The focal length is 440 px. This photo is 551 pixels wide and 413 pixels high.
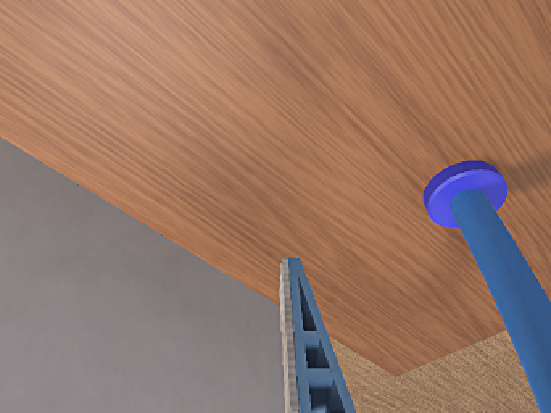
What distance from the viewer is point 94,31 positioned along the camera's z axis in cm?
37.4

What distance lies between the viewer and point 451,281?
2.132 feet

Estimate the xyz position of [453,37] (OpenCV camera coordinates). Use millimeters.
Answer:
(161, -153, 401)

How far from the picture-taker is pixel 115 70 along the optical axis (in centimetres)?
39.9

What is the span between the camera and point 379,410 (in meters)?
2.581

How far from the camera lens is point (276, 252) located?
585 millimetres

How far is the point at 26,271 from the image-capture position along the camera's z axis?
2.137 feet

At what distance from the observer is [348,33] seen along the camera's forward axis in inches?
15.39

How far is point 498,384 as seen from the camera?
243.7 centimetres

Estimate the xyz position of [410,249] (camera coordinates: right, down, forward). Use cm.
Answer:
(17.7, 5.6, 59.6)

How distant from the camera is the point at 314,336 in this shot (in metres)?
0.087

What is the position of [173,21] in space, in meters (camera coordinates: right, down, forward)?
(-0.089, -0.160, 0.373)
